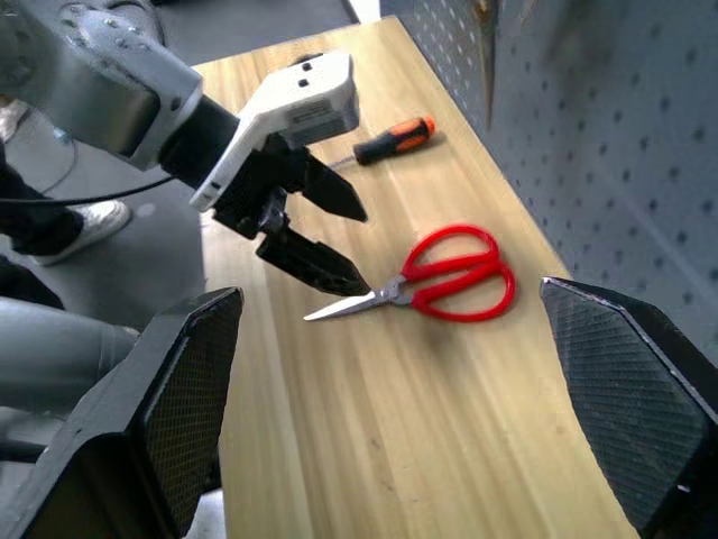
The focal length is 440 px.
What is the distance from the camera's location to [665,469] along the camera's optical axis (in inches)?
2.55

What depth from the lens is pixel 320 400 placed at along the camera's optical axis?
314 mm

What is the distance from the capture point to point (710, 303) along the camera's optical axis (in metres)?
0.22

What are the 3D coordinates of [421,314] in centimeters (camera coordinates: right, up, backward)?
(5.4, -3.6, -34.4)

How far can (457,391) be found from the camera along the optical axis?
30.6 cm

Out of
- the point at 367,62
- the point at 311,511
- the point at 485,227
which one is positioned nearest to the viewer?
the point at 311,511

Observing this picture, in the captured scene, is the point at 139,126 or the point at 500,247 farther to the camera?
the point at 500,247

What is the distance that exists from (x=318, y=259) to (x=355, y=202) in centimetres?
6.0

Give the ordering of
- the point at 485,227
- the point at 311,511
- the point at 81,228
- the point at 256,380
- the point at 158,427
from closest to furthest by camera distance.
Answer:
the point at 158,427 < the point at 311,511 < the point at 256,380 < the point at 485,227 < the point at 81,228

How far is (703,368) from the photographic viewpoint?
64mm

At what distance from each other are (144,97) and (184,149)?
0.115 ft

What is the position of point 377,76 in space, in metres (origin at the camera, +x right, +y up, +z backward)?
(0.031, 0.230, -0.529)

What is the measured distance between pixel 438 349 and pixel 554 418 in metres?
0.09

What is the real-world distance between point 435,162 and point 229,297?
37.6 centimetres

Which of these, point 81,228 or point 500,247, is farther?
point 81,228

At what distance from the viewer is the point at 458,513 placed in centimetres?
26.4

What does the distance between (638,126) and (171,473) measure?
0.27 metres

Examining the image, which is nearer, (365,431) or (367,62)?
(365,431)

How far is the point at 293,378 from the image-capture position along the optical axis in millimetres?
326

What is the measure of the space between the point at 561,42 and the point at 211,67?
0.48 metres

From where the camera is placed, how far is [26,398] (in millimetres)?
399

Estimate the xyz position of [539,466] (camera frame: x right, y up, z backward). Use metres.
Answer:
(0.116, -0.123, -0.272)

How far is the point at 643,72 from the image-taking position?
0.714ft
